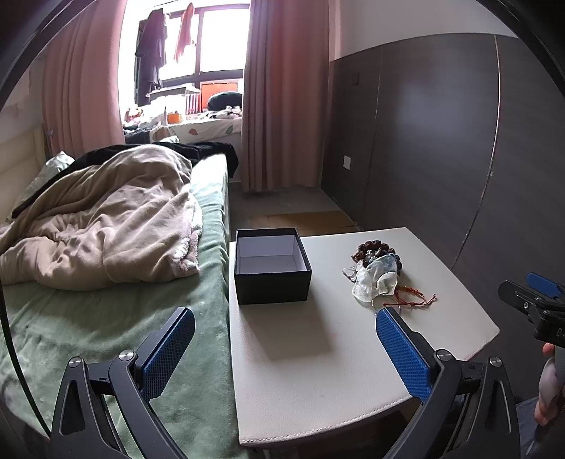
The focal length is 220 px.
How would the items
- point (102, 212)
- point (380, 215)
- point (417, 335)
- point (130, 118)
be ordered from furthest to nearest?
point (130, 118) > point (380, 215) > point (102, 212) > point (417, 335)

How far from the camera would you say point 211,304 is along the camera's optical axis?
1.026ft

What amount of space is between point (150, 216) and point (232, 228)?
928 mm

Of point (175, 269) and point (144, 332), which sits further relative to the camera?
point (175, 269)

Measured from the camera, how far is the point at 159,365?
0.065m

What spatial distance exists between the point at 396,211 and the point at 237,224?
0.961m

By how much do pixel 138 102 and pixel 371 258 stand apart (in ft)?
7.719

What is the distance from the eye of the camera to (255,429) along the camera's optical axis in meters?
0.163

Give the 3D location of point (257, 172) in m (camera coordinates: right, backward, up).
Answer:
(-0.211, -1.630, 0.576)

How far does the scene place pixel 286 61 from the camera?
3.864 feet

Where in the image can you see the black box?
[272, 268]

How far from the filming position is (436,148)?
66.5 cm

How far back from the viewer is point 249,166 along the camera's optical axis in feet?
5.248

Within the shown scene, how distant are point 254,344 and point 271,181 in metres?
1.599

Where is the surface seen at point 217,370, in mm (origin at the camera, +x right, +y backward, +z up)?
(-82, -225, -153)

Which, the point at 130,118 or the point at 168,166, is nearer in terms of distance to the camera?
the point at 168,166

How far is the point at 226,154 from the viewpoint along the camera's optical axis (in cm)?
126.0

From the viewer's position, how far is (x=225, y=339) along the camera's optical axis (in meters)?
0.269
